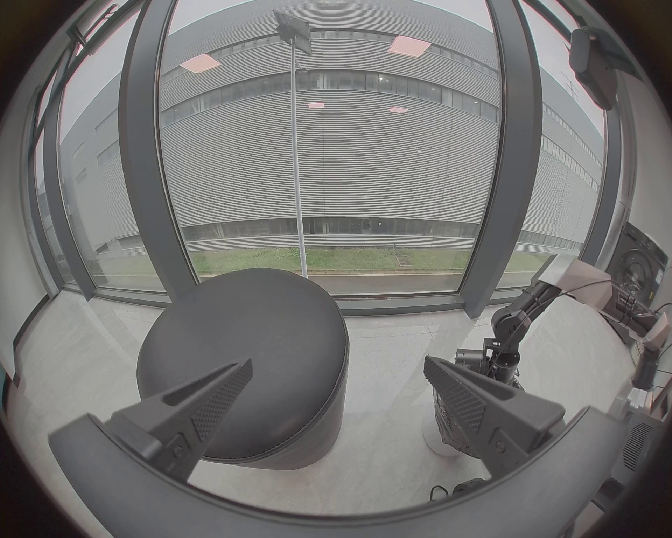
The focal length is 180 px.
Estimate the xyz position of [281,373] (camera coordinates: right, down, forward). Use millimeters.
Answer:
(-60, 117, 180)

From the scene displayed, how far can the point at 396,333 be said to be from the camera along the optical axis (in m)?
0.745

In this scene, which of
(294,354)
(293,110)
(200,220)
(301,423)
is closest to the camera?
(301,423)

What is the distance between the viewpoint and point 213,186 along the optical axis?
1.903ft

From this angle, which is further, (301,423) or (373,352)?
(373,352)

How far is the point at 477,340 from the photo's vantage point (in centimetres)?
67.8

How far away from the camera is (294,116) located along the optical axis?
0.472 metres

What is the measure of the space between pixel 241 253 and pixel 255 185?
0.305 m

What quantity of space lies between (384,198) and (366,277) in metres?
0.361

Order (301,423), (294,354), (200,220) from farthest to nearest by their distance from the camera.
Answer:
(200,220) > (294,354) > (301,423)

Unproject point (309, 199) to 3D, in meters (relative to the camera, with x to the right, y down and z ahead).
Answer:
(-0.097, -0.255, 0.634)

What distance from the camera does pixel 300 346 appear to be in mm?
211

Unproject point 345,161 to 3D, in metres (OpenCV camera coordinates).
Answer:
(0.033, -0.366, 0.566)

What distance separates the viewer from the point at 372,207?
2.142 feet

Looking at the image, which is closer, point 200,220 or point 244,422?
point 244,422

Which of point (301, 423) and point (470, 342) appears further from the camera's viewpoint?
point (470, 342)

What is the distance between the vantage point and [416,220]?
0.680 meters

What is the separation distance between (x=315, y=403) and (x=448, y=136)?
2.707 ft

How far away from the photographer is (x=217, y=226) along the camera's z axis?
2.190 ft

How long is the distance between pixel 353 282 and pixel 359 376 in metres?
0.407

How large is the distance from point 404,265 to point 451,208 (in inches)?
12.58

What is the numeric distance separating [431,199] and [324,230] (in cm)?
44.1

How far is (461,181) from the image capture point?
58.3cm
